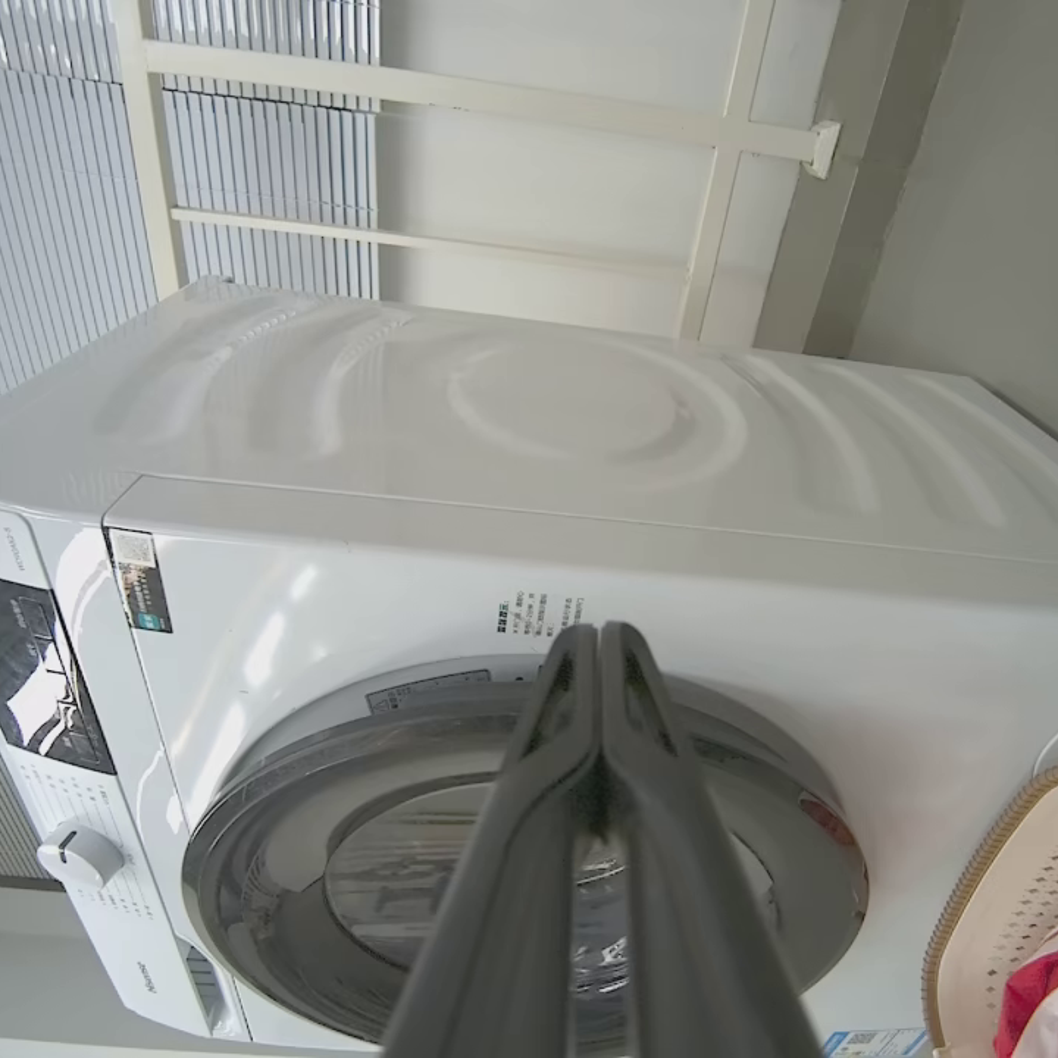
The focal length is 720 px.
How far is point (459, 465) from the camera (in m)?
0.462
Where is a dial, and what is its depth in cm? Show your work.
Pixel: (78, 854)
Edge pixels: (54, 830), (105, 882)
Apparent size = sqrt((105 - 54)^2 + (882 - 830)^2) = 73 px
True size ≈ 5.5 cm
Distance = focal length * true size / apparent size = 720 * 5.5 / 73 = 54.2 cm
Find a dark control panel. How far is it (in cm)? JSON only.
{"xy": [21, 661], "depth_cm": 43.6}
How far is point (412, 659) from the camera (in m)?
0.428
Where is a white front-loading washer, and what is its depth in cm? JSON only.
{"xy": [594, 426], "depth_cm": 53.3}
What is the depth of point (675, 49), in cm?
106.4
